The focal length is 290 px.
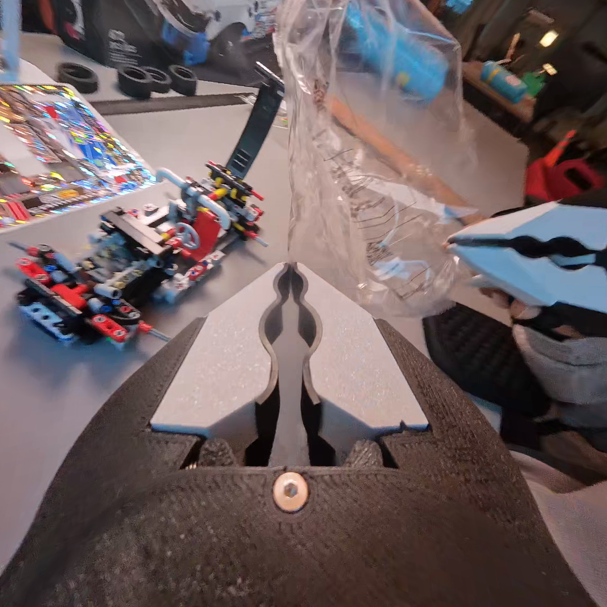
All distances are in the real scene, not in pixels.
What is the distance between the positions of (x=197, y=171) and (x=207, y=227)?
0.148 meters

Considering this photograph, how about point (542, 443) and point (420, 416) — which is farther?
point (542, 443)

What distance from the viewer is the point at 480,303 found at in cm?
46.7

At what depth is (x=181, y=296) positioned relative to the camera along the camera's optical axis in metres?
0.255

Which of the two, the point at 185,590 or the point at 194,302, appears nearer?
the point at 185,590

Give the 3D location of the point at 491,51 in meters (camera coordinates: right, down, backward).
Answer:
(2.906, -3.930, -4.515)

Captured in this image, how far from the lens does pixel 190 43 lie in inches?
16.91

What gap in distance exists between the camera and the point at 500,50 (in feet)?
14.426

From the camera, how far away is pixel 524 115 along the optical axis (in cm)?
216.5

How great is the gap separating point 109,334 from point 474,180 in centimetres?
81.5

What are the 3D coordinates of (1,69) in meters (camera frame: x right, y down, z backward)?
(-0.315, -0.244, -0.281)

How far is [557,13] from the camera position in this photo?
14.159ft

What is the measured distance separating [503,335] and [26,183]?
0.561 metres

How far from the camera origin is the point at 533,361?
327mm

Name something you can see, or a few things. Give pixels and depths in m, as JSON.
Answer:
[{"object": "half-built lego car", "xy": [140, 261], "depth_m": 0.218}, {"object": "table", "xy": [1, 396], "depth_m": 0.170}]

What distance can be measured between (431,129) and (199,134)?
13.64 inches

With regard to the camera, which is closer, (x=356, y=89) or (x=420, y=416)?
(x=420, y=416)

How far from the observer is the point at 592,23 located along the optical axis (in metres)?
4.239
